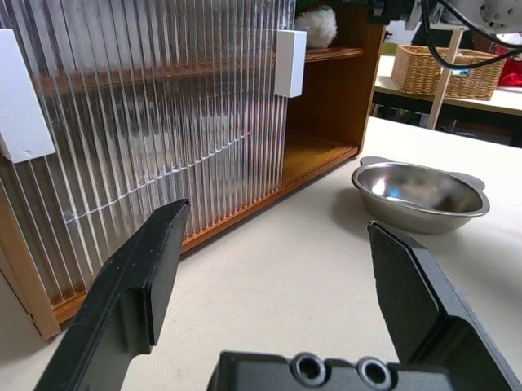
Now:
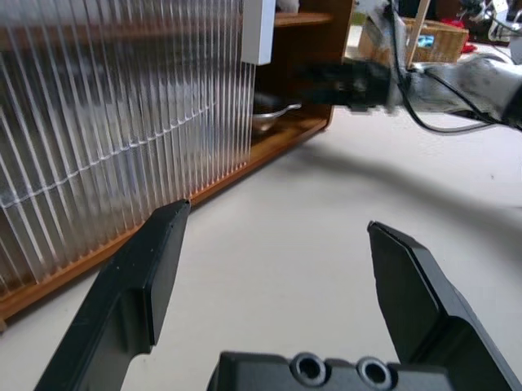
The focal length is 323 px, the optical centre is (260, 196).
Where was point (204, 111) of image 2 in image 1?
[239, 139]
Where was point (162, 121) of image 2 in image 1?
[201, 149]
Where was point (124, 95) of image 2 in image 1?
[169, 127]
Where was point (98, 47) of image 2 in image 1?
[149, 86]
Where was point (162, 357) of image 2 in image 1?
[194, 368]
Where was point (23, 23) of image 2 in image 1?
[93, 70]
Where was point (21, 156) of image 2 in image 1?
[82, 179]
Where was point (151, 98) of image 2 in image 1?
[192, 129]
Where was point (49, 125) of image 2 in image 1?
[106, 153]
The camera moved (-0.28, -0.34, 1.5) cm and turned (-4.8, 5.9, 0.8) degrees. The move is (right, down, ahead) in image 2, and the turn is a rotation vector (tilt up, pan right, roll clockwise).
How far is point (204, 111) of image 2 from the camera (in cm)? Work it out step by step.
In image 1: (239, 139)
Lens distortion: small
With the camera's turn undone = (239, 139) rotated by (4.8, -5.9, -0.8) degrees = (204, 110)
Shift in y = 110 - 111 = -1 px, too small to triangulate
Depth by eye ≈ 28.1 cm
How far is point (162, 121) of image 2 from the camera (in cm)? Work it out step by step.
In image 1: (201, 149)
Lens distortion: small
With the camera's turn undone = (201, 149) rotated by (4.8, -5.9, -0.8) degrees = (164, 120)
Shift in x = 164 - 162 = 2 px, too small to triangulate
Depth by eye ≈ 24.8 cm
